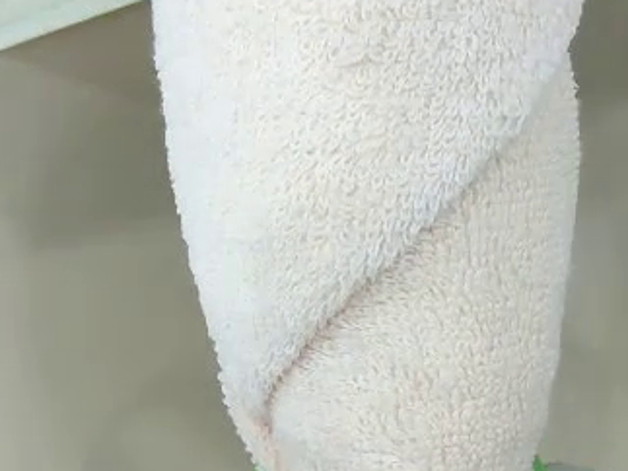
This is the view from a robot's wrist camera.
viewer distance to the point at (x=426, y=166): 9 cm.
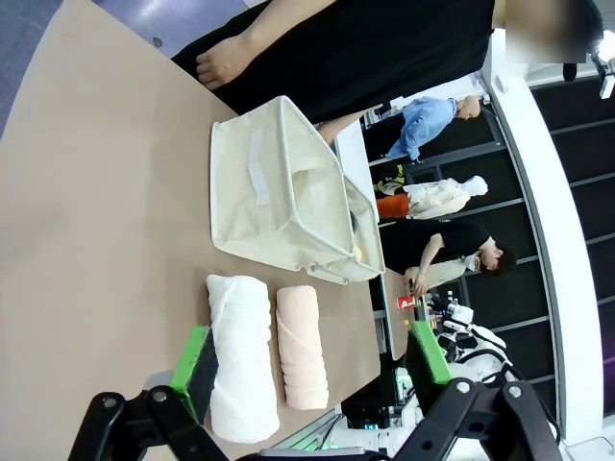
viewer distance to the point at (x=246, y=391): 37 cm.
